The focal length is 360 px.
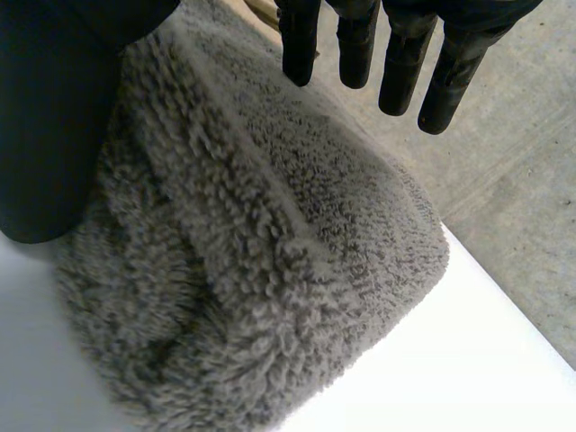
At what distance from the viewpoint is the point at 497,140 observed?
0.581 metres

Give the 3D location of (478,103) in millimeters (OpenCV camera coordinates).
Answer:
(332, -188, 604)

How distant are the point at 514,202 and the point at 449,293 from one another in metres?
0.337

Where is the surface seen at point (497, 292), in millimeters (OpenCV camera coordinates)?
(308, 115, 510)

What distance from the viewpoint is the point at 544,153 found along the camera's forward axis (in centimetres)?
53.9

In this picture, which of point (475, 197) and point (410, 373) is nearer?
point (410, 373)

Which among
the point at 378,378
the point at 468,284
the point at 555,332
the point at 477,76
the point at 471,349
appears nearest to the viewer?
the point at 378,378

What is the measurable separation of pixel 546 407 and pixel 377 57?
0.657 m

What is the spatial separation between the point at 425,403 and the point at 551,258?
19.18 inches

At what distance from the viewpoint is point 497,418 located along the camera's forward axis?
0.205 meters

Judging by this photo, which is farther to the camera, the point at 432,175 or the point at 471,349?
the point at 432,175

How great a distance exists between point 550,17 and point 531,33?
30 mm

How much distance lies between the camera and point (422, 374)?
0.182 metres

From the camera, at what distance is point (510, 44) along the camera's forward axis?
1.908ft

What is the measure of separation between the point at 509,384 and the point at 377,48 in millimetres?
668

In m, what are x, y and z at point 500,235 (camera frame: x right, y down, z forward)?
(0.347, 0.036, 0.566)

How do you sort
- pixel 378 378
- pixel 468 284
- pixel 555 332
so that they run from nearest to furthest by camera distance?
pixel 378 378 → pixel 468 284 → pixel 555 332

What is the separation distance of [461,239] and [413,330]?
1.476 ft

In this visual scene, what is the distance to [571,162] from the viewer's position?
0.518 m

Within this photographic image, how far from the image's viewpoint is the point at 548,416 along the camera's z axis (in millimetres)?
269

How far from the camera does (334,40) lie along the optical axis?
31.63 inches

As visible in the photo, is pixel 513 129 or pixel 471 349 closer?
pixel 471 349

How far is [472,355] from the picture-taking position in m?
0.249
